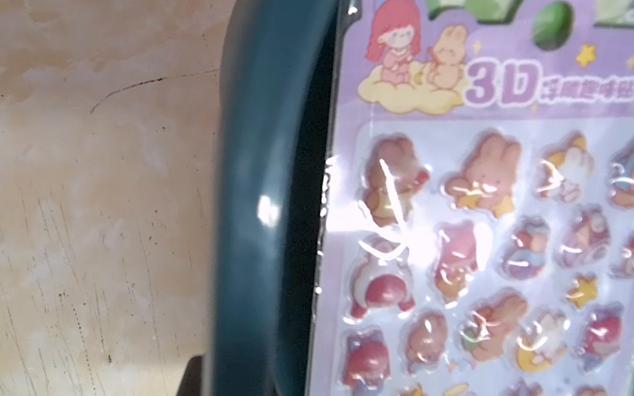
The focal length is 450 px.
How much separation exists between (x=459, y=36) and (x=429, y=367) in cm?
7.7

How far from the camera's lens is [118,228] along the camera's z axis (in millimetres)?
208

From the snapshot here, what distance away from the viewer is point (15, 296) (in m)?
0.186

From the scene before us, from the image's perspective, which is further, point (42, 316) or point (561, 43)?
point (42, 316)

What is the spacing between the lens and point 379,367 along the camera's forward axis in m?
0.123

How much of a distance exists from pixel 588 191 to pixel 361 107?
2.53 inches

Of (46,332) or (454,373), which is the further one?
(46,332)

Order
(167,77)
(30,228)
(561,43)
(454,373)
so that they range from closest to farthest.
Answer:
(561,43) → (454,373) → (30,228) → (167,77)

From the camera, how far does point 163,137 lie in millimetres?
218

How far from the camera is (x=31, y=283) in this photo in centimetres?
18.9

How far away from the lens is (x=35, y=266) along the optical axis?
19.0cm

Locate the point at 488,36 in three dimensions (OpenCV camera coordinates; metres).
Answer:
(0.037, -0.034, 0.105)

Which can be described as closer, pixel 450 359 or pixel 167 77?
pixel 450 359

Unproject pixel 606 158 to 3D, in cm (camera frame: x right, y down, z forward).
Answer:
(6.8, -1.0, 12.7)

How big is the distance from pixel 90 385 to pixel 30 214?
0.080m

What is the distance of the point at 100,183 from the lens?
0.666 ft

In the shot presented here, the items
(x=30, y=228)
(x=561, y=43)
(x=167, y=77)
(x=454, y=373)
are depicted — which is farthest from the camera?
(x=167, y=77)

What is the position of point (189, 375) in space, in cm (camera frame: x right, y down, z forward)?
(-2.6, 3.2, 8.9)

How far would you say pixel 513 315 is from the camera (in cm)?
13.3

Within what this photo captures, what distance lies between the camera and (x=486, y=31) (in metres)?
0.105

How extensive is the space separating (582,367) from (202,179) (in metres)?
0.162

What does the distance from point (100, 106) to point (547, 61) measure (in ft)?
0.598

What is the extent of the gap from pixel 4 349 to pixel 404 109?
7.73 inches
